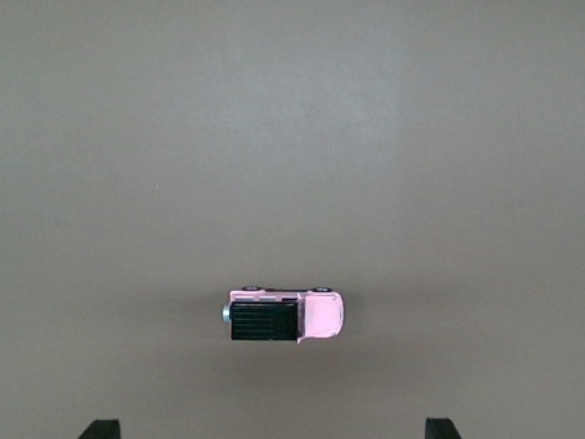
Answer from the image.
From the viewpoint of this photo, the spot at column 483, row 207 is 0.584 m away.
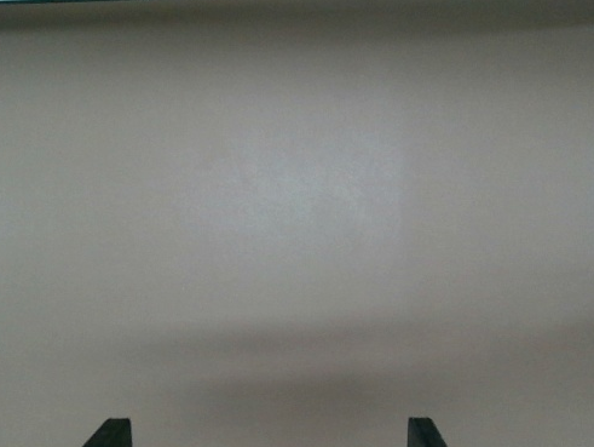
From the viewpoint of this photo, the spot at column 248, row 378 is 0.572 m away.
